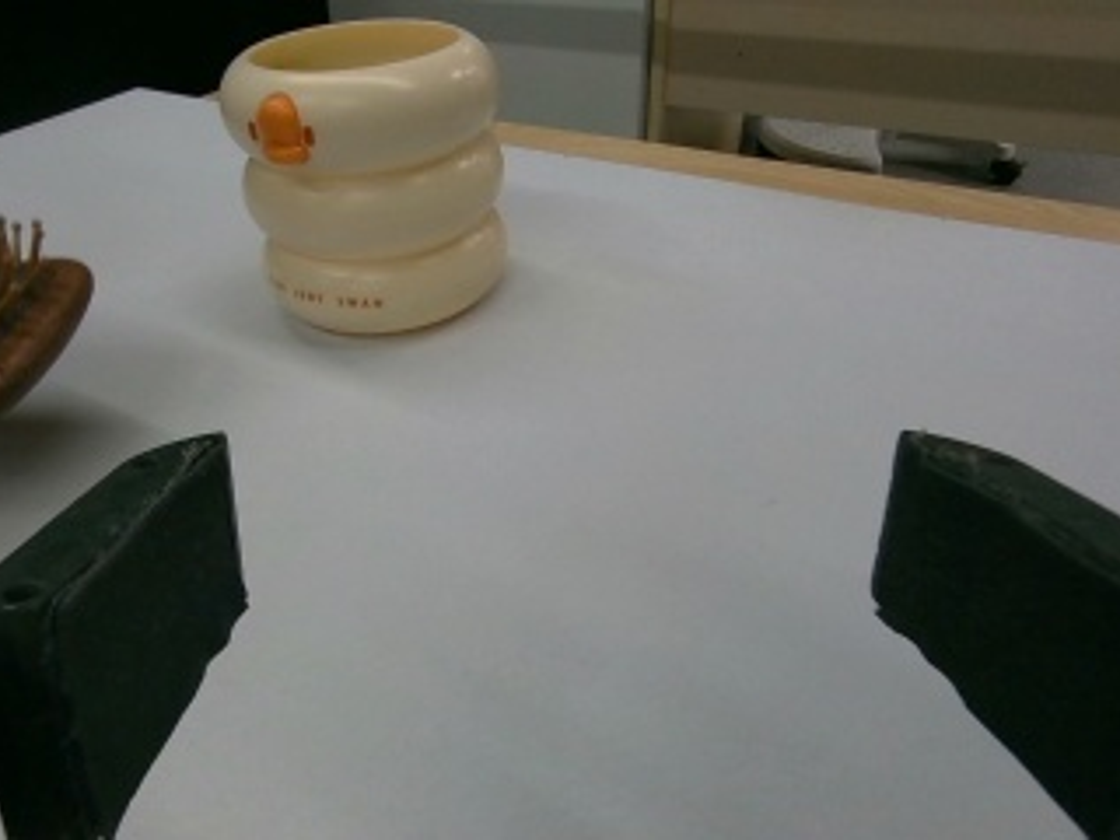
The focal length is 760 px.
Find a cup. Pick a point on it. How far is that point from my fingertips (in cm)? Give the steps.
Where the fingertips would meet: pixel (551, 463), depth: about 11.2 cm
Cup: pixel (365, 173), depth: about 26.1 cm
Forward = object depth - fingertip depth = 26.1 - 11.2 = 14.9 cm
Right of the fingertips: about -5.2 cm
Down from the fingertips: about -9.1 cm
Distance = sqrt(forward^2 + right^2 + down^2) = sqrt(14.9^2 + (-5.2)^2 + (-9.1)^2) = 18.2 cm
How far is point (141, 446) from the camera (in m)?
0.259
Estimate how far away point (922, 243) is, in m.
0.337
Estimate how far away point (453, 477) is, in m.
0.238
